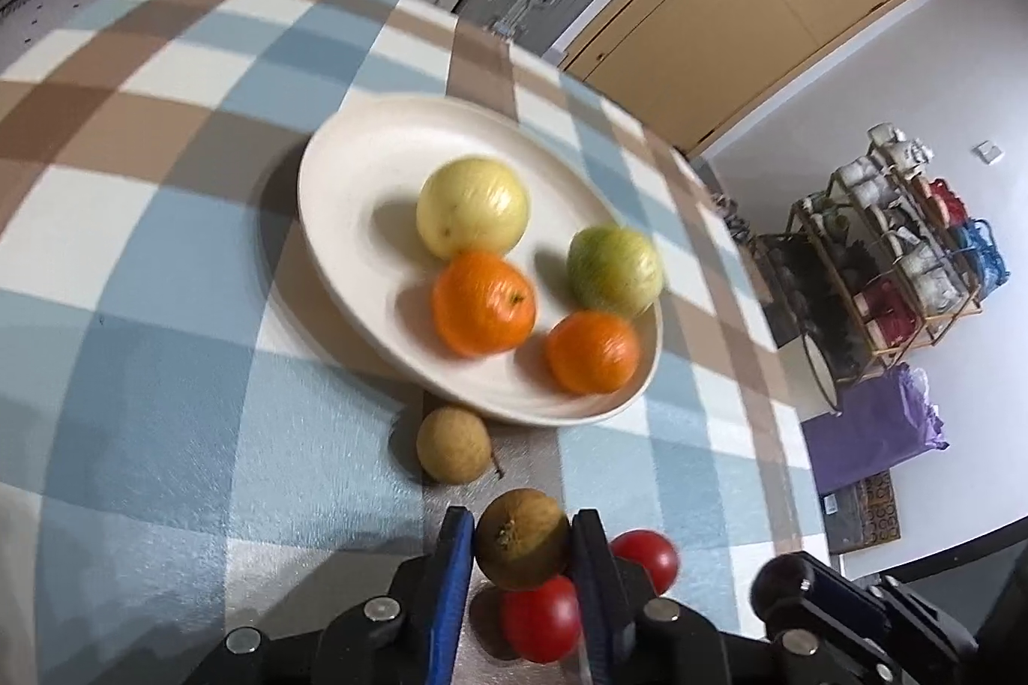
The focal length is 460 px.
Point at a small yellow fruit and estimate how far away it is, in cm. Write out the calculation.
Location: (453, 438)
Opposite edges: (454, 407), (454, 483)
Size in the image = 483 - 407 = 76 px
Actual size ≈ 2.5 cm
Distance from the camera = focal length * actual size / size in the image = 460 * 2.5 / 76 = 15.1 cm
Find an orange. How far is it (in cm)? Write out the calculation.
Location: (482, 303)
Opposite edges: (431, 304), (536, 304)
Size in the image = 536 - 431 = 105 px
Actual size ≈ 4.0 cm
Distance from the camera = focal length * actual size / size in the image = 460 * 4.0 / 105 = 17.5 cm
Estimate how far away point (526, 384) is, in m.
0.20
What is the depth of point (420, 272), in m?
0.19
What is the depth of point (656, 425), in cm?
25.3
